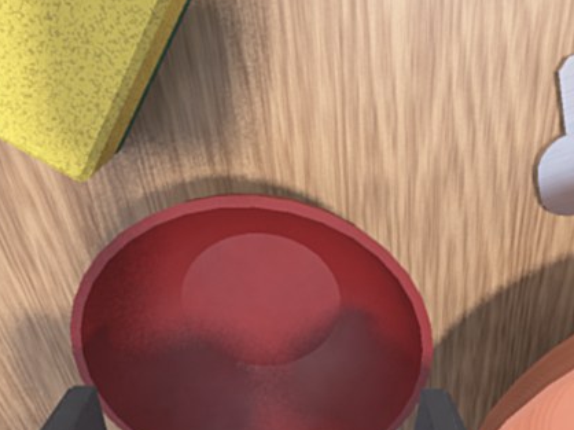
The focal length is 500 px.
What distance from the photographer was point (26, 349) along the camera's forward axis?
0.19 metres

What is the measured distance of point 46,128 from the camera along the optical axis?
0.13 metres

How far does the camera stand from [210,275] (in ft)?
0.55

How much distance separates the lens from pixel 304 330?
176 mm

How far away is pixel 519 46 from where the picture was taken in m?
0.14

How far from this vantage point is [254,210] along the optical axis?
0.15m

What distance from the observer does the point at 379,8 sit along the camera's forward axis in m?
0.14
